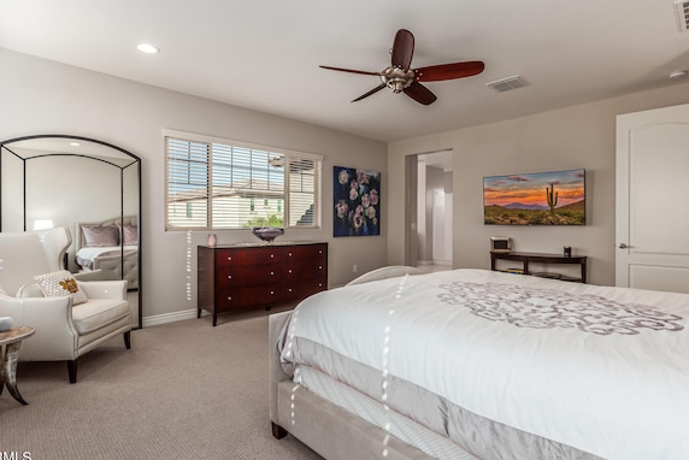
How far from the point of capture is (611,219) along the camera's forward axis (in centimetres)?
470

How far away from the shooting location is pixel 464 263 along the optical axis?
6.05 meters

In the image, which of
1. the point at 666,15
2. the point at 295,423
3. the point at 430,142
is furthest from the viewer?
the point at 430,142

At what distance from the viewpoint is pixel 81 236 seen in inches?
141

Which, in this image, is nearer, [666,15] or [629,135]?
[666,15]

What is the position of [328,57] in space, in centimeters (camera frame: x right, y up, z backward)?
(-15, 158, -337)

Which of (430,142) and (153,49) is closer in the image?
(153,49)

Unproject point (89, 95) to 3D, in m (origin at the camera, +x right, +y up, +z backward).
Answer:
(-2.58, 1.36, -3.66)

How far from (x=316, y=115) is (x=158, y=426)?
4207 millimetres

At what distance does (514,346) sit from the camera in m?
1.20

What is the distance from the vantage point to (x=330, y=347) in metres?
1.67

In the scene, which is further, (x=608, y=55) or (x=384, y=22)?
(x=608, y=55)

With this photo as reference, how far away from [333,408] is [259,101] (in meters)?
3.95

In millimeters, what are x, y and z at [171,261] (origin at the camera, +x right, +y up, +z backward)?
(-2020, -371, -4287)

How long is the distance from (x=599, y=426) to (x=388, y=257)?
6.11m

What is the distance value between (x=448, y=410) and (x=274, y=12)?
8.99ft

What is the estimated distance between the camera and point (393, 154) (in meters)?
6.99

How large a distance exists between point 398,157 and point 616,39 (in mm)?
3976

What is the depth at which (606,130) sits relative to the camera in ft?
15.4

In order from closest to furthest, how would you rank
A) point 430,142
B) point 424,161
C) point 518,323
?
point 518,323
point 430,142
point 424,161

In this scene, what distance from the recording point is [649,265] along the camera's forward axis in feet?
12.5

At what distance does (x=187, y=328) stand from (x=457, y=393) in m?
3.53

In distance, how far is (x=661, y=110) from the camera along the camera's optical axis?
376 cm
